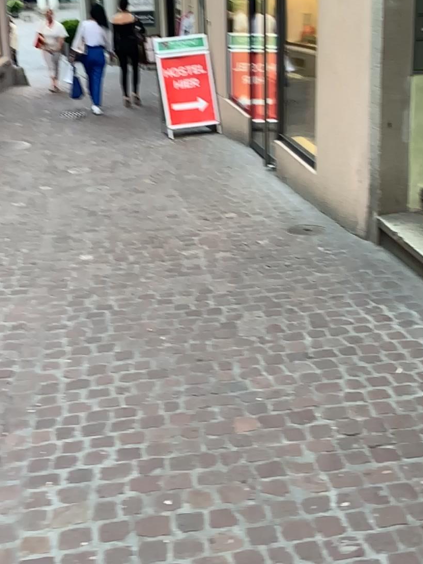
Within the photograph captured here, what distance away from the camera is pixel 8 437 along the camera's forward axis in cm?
311

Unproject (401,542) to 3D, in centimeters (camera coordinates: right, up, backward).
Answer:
(54, -73, -241)

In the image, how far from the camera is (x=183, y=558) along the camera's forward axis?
7.88 feet

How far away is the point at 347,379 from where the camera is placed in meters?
3.43

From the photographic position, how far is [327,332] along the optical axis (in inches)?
153

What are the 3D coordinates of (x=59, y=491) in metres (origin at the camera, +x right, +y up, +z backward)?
(-0.49, -0.68, -2.76)

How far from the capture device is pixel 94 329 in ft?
13.3

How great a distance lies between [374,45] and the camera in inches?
187

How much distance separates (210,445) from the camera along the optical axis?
118 inches

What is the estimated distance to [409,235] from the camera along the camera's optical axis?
4774mm

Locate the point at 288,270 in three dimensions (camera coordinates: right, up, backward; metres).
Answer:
(0.44, 0.07, -4.74)

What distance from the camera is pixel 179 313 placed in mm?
4193

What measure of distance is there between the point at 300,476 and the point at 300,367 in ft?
2.73
